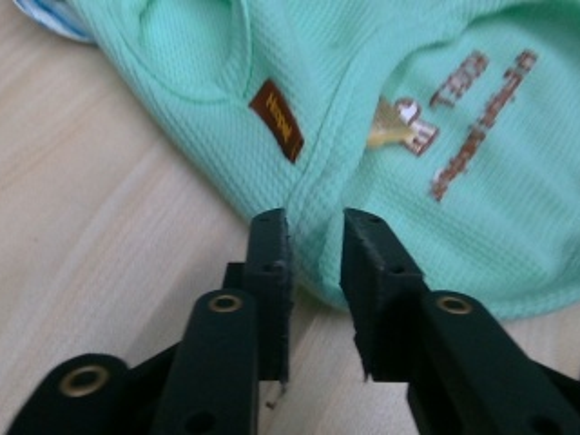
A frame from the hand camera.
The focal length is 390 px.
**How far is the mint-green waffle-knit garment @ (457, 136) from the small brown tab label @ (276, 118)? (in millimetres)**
63 millimetres.

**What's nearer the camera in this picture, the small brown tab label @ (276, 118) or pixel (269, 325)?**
Pixel (269, 325).

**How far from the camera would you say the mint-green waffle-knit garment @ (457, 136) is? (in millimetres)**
134 millimetres.

